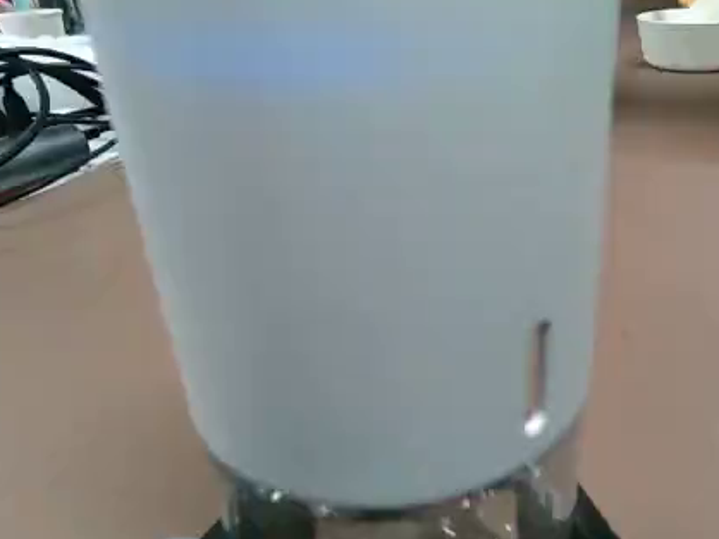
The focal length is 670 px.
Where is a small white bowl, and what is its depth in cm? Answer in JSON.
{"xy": [683, 40], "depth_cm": 62.4}
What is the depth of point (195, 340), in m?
0.082
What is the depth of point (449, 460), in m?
0.083
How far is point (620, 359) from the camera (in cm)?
23.2
